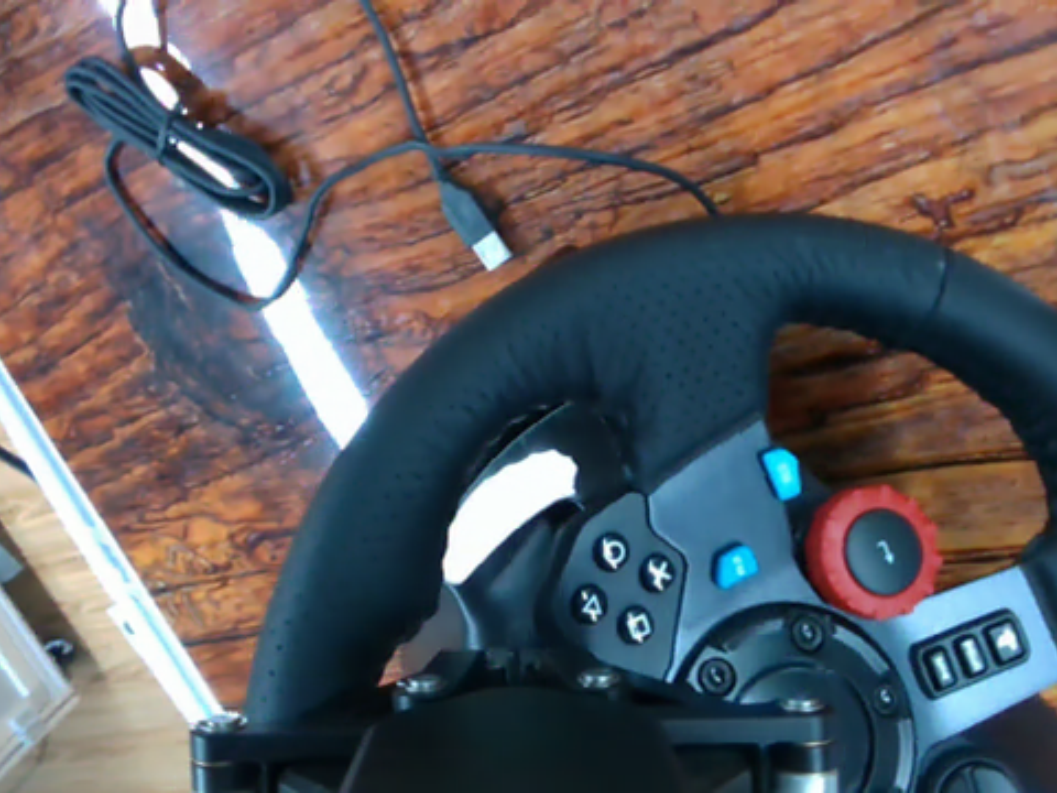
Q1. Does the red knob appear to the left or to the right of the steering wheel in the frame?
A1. right

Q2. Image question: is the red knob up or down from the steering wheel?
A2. down

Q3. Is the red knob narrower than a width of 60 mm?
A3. yes

